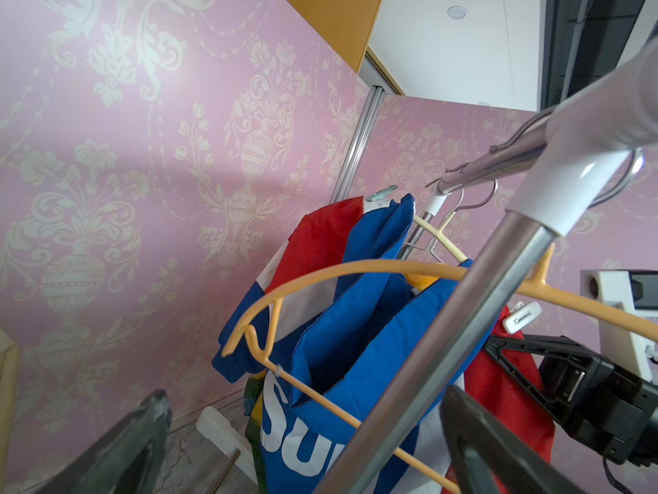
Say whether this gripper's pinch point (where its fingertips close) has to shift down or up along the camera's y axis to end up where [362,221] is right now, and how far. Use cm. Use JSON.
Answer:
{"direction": "up", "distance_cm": 8.0}

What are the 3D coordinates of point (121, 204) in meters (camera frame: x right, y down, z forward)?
(-0.340, -0.065, 0.425)

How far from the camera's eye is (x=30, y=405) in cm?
42.8

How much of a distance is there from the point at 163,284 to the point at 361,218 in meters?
0.425

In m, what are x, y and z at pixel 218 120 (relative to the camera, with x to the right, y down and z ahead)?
(-0.207, -0.220, 0.498)

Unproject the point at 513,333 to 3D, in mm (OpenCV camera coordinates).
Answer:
(182, 80, 292)

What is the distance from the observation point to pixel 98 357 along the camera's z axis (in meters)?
0.488

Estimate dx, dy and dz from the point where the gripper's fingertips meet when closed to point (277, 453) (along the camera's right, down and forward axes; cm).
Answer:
(-5.9, 19.7, 25.7)

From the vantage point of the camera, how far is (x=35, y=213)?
347 mm

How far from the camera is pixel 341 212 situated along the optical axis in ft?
1.237

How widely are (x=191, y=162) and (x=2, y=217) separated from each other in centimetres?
26.1

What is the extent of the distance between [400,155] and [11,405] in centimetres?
81.0

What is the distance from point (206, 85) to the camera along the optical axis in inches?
18.03

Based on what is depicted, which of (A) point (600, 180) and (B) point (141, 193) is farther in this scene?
(B) point (141, 193)

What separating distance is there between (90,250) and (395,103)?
784 millimetres

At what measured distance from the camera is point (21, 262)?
13.97 inches

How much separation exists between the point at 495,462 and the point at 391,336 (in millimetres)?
227

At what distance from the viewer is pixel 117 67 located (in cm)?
35.9

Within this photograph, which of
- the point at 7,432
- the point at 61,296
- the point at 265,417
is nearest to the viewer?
the point at 7,432

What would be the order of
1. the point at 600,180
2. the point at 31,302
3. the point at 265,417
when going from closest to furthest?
the point at 600,180 < the point at 265,417 < the point at 31,302

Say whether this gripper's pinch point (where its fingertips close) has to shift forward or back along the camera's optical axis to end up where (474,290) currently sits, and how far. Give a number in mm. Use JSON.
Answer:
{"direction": "forward", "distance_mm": 26}

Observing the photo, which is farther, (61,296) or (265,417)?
(61,296)

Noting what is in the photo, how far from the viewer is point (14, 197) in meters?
0.326

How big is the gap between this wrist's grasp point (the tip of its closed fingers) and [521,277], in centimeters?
9.6

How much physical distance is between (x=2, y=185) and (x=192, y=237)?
271 mm

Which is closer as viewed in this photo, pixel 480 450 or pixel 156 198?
pixel 480 450

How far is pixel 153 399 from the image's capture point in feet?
0.274
